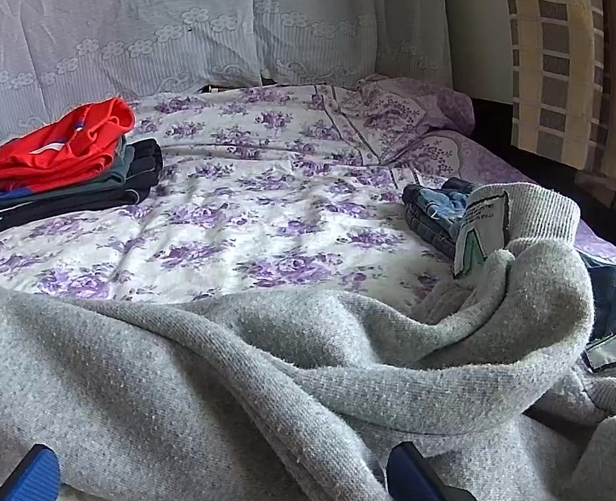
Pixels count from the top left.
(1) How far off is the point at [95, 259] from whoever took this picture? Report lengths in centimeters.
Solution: 30.8 centimeters
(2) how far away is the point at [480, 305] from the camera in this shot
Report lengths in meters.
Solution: 0.158 meters
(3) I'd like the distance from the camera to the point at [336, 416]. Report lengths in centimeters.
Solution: 10.8 centimeters
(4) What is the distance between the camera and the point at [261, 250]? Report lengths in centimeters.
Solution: 34.0 centimeters
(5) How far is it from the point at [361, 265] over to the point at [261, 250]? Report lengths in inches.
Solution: 3.3 inches
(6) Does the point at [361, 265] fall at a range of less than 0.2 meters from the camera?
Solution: No
